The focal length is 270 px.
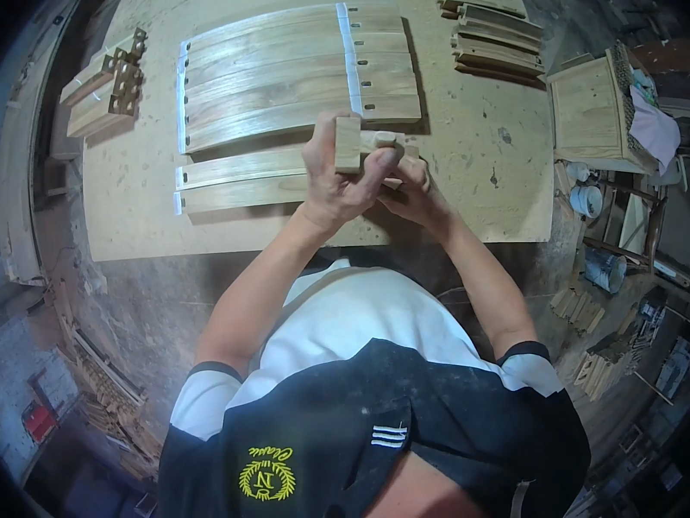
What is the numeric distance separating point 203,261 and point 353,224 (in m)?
1.160

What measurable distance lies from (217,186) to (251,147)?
0.095 metres

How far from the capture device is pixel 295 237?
0.291 meters

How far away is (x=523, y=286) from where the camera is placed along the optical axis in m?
1.378

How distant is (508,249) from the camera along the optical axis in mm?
1235

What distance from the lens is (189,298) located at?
141.7 centimetres

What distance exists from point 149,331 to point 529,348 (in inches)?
83.92

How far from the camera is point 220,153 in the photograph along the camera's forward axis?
0.437m

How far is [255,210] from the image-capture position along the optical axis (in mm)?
479

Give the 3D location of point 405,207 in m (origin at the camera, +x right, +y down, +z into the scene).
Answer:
(0.079, -0.068, 0.339)

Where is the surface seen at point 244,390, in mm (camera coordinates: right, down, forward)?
(-99, 127, 223)

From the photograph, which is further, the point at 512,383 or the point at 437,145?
the point at 437,145

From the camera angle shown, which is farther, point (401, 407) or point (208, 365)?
point (208, 365)

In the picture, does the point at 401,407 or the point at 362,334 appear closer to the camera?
the point at 401,407

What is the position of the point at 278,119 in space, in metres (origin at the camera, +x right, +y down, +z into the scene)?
(-0.117, -0.242, 0.406)

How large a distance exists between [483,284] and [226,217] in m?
0.473

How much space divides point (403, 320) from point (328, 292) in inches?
4.37

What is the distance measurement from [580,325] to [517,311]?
179.1 centimetres

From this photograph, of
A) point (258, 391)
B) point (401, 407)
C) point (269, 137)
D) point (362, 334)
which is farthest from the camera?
point (269, 137)

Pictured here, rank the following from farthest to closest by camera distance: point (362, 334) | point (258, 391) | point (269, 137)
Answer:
point (269, 137)
point (362, 334)
point (258, 391)

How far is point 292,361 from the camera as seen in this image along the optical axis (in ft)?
0.826

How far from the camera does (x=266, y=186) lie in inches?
16.87

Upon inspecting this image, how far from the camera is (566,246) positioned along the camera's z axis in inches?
51.08
